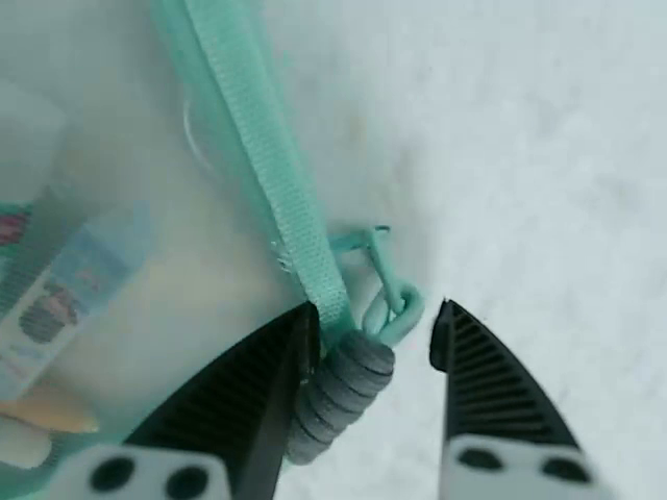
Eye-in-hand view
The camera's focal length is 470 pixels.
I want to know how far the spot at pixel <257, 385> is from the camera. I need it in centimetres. 10.0
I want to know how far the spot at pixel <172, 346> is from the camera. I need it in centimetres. 16.2
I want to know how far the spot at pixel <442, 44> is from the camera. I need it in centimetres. 12.3
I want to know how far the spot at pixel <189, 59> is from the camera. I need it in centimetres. 11.2
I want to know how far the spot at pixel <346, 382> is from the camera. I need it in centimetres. 12.3
